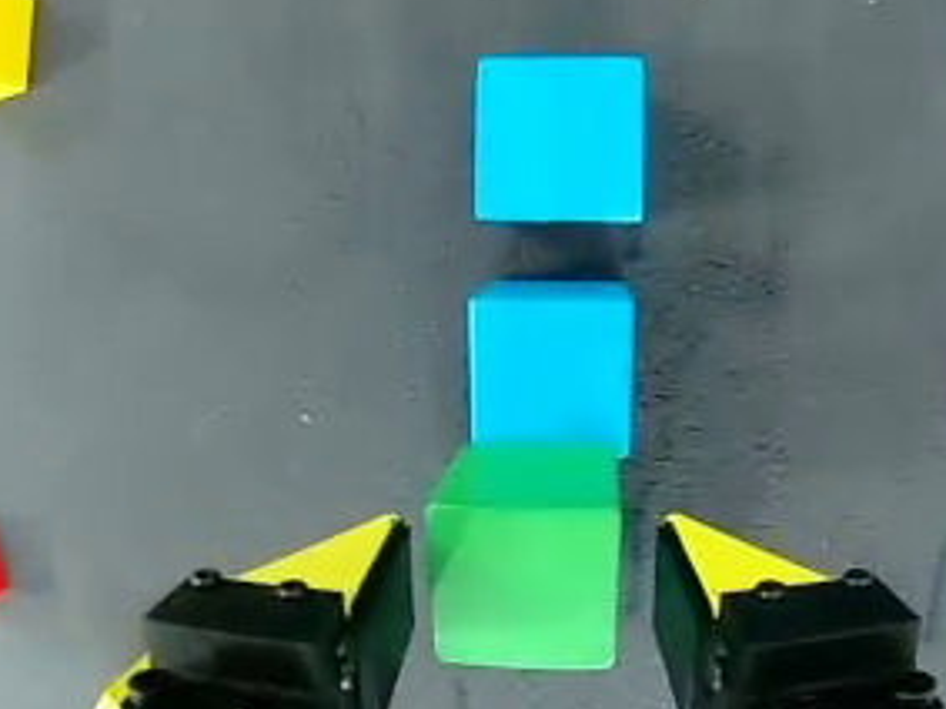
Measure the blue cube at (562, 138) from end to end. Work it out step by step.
Actual size: about 3.0 cm
Edge pixels: (476, 138), (643, 138)
Apparent size = 643 - 476 = 167 px
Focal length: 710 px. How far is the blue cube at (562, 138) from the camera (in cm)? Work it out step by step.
Depth = focal length * actual size / apparent size = 710 * 3.0 / 167 = 12.8 cm
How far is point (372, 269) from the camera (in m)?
0.158
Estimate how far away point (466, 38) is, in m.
0.152
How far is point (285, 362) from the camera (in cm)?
16.2
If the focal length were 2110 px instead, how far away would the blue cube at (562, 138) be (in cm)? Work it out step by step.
Depth = focal length * actual size / apparent size = 2110 * 3.0 / 167 = 37.9 cm
